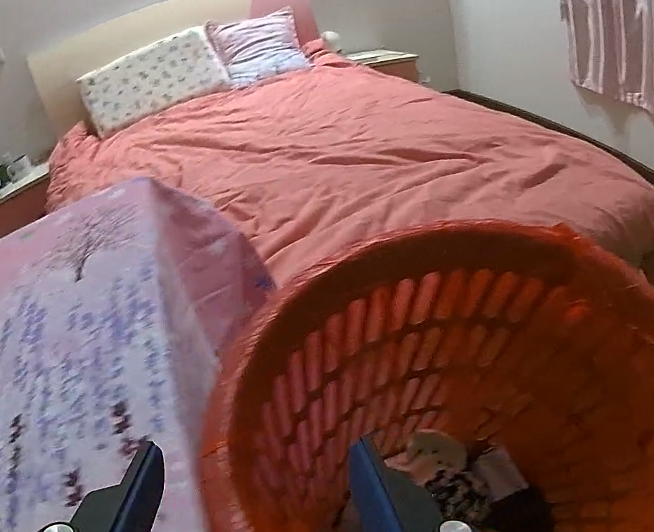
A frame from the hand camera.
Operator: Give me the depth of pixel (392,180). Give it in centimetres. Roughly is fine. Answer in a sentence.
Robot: The depth of pixel (392,180) is 89 centimetres.
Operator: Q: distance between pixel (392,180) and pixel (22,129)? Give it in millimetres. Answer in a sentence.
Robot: Pixel (22,129) lies at a distance from pixel (392,180) of about 1878 millimetres.
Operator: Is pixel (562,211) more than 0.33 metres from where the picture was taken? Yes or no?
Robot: yes
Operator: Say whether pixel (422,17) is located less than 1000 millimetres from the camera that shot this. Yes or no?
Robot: no
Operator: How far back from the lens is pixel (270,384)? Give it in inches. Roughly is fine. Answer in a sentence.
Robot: The camera is separated from pixel (270,384) by 9 inches.
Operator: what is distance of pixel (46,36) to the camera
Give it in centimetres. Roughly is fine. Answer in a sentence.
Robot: The camera sees pixel (46,36) at a depth of 156 centimetres.
